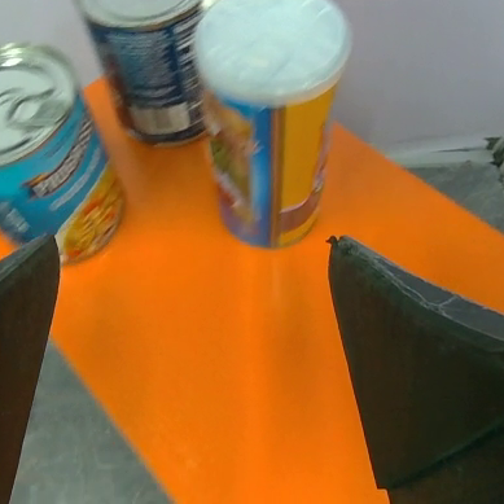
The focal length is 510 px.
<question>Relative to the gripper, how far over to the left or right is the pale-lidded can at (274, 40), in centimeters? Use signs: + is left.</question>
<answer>-3.4</answer>
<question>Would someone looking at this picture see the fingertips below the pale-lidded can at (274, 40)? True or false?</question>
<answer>True</answer>
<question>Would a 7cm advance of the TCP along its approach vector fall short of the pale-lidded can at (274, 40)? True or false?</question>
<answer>True</answer>
